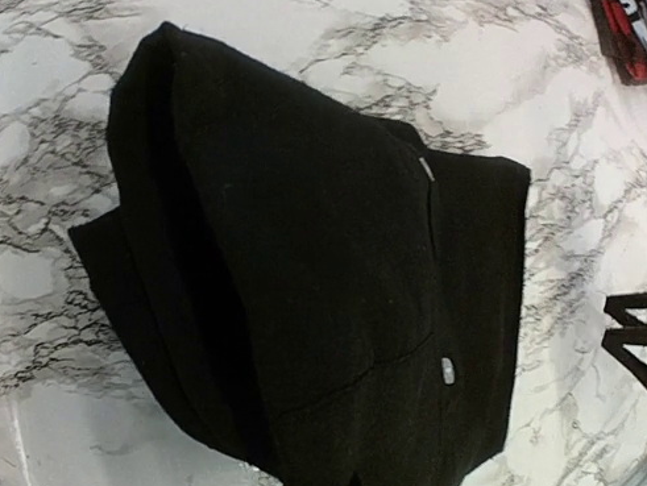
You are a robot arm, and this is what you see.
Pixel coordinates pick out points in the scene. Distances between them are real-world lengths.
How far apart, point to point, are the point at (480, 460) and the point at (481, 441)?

0.8 inches.

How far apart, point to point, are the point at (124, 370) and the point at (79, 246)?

2.6 inches.

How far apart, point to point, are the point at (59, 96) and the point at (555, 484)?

18.7 inches.

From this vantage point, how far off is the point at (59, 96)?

7.5 inches.

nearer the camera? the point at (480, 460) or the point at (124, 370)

The point at (124, 370).

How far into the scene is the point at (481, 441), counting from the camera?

10.7 inches.

